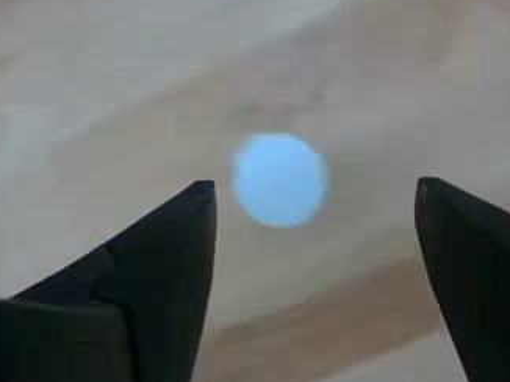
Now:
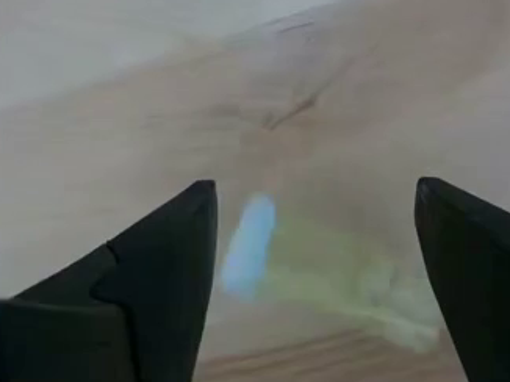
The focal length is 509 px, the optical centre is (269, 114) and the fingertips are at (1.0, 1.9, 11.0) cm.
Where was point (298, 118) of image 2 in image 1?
[298, 112]
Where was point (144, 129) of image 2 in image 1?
[185, 133]
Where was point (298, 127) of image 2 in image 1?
[299, 119]
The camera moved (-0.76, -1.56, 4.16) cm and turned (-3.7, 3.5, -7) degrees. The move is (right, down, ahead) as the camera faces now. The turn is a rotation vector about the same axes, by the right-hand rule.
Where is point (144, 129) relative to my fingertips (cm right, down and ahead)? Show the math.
Match in image 1: (185, 133)
Lens distortion: small
Without the rotation = (185, 133) rotated by (3.7, -3.5, 7) degrees = (153, 88)
Shift in y = 88 - 129 = -41 px
Pixels from centre = 88 - 114 = -26 px
Depth = (focal length * move down - pixels from centre * move ahead) / shift = (509 * (-1.56) - (-26) * 4.16) / (-41) = (-794.04 - (-108.16)) / (-41) = -685.88 / (-41) = 16.7 cm
Right of the camera = (x - centre x) * depth / focal length = (144 - 269) * 16.7 / 509 = -4.1 cm
Down from the camera = (y - centre y) * depth / focal length = (129 - 114) * 16.7 / 509 = 0.5 cm
From the fingertips = (right, down, depth) - fingertips = (-4.1, 0.5, 16.7) - (1.0, 1.9, 11.0) = (-5.1, -1.4, 5.7) cm
Between the fingers? no
